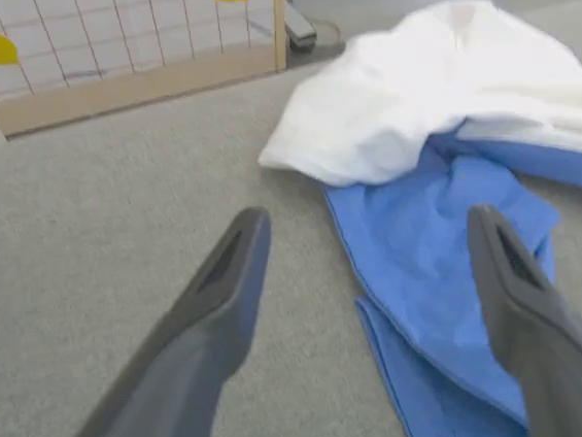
[request] Depth reading at the surface at (x=404, y=289)?
[reply] ~222 mm
[request] Which one is closer up, the surface at (x=49, y=11) or the surface at (x=168, y=64)?
[reply] The surface at (x=49, y=11)
[request] How far is the surface at (x=198, y=298) from where the picture was taken?
[reply] ~90 mm
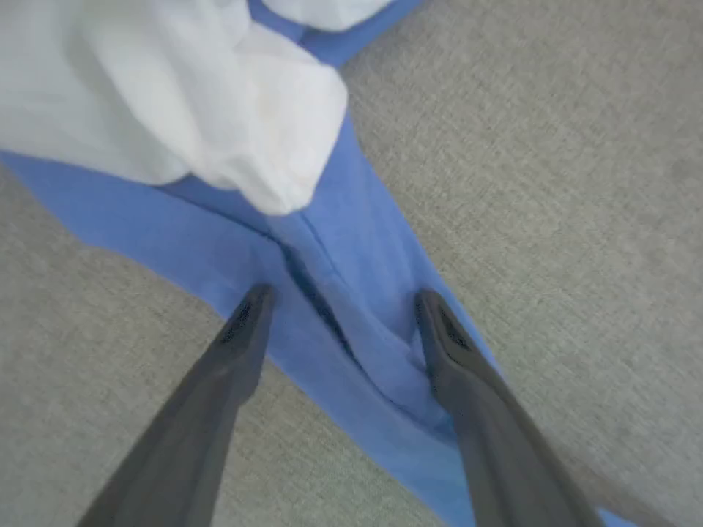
[request] Depth reading at the surface at (x=302, y=405)?
[reply] ~103 mm
[request] Which one is closer up, the surface at (x=36, y=231) or the surface at (x=679, y=115)?
[reply] The surface at (x=36, y=231)
[request] How far is the surface at (x=469, y=20) from where the picture was taken?
[reply] ~94 mm
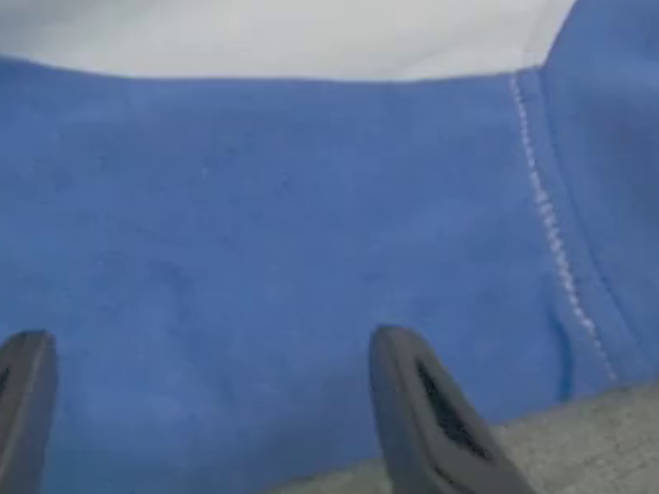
[request] Depth reading at the surface at (x=246, y=458)?
[reply] ~115 mm
[request] Which one is closer up, the surface at (x=633, y=401) or the surface at (x=419, y=347)?
[reply] The surface at (x=419, y=347)
[request] How far is the surface at (x=85, y=429) from where the picture was taken?
[reply] ~111 mm
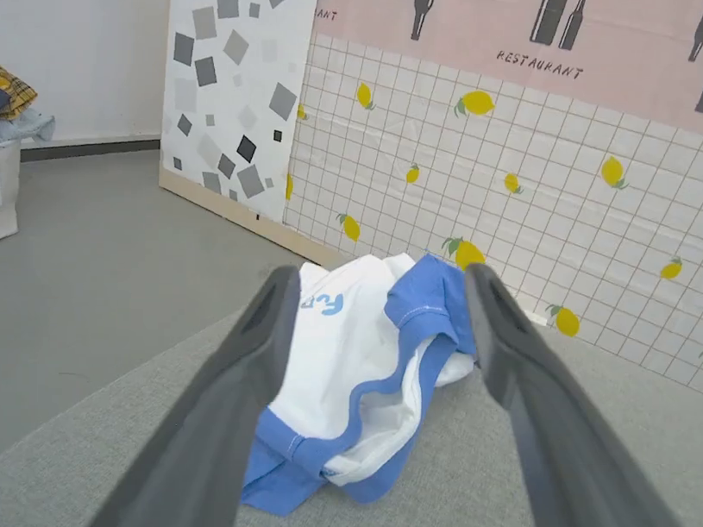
[request] Depth reading at the surface at (x=375, y=298)?
[reply] ~311 mm
[request] Which one is closer up, the surface at (x=175, y=199) or the surface at (x=396, y=150)?
[reply] The surface at (x=396, y=150)
[request] How far is the surface at (x=499, y=15) from where the picture was taken?
[reply] ~834 mm
